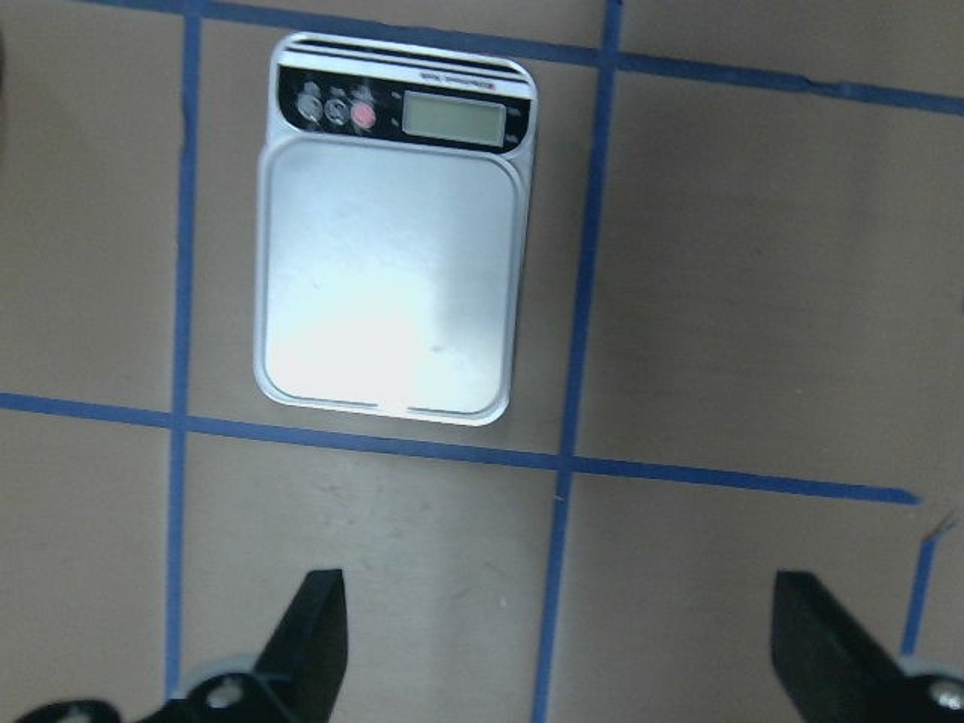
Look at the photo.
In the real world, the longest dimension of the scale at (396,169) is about 20.0 centimetres.
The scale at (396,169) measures 14.2 centimetres across.
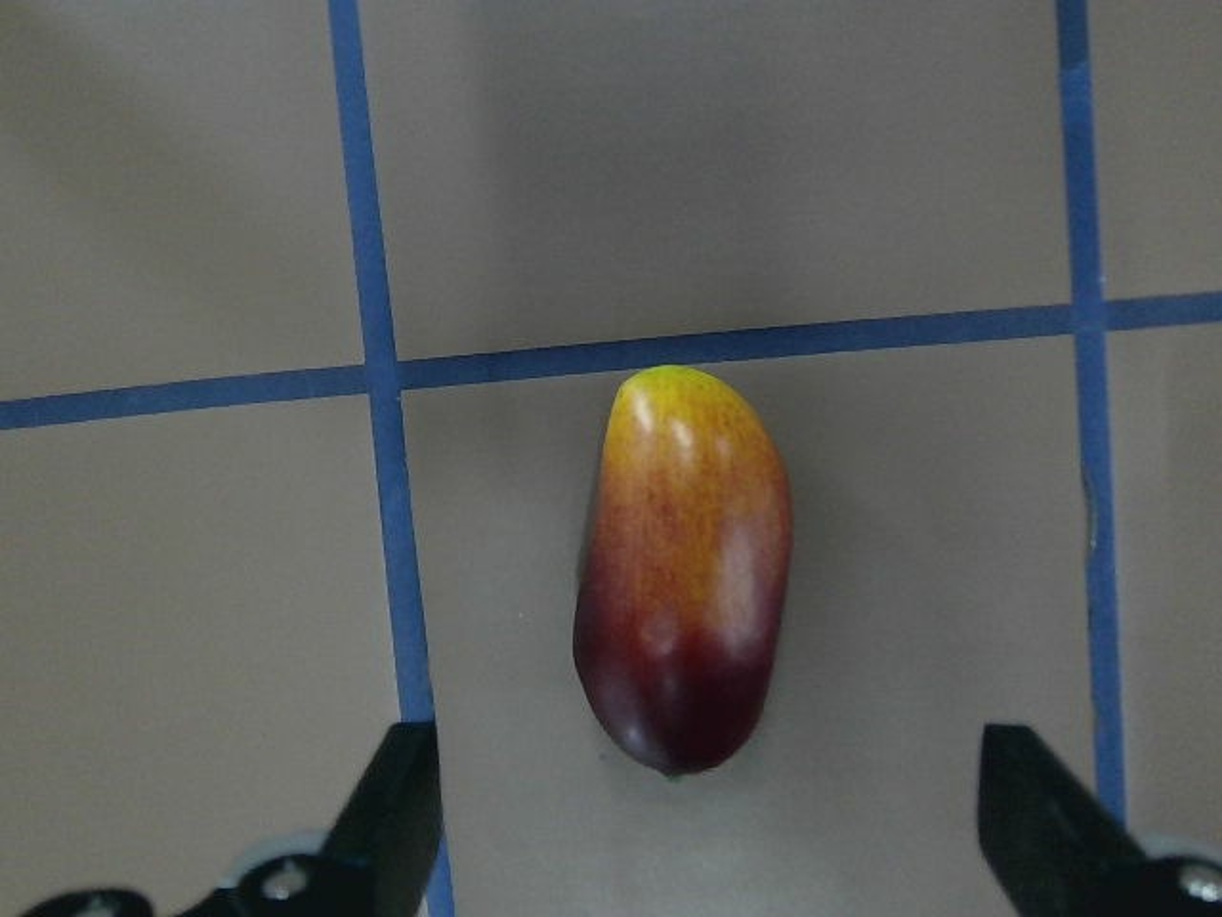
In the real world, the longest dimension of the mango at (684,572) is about 11.2 centimetres.
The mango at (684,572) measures 5.8 centimetres across.
